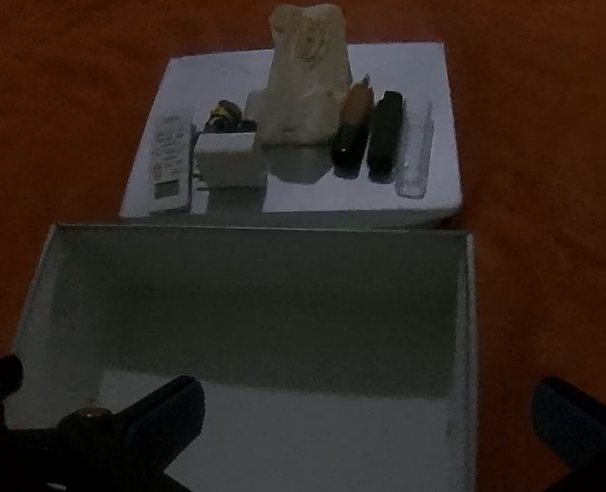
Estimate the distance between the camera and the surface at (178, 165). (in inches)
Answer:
21.5 inches
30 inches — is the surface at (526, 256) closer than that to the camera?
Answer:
yes
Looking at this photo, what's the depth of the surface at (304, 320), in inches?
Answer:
18.9 inches
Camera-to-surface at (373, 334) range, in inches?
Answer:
18.3 inches
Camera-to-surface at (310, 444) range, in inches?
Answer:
16.8 inches
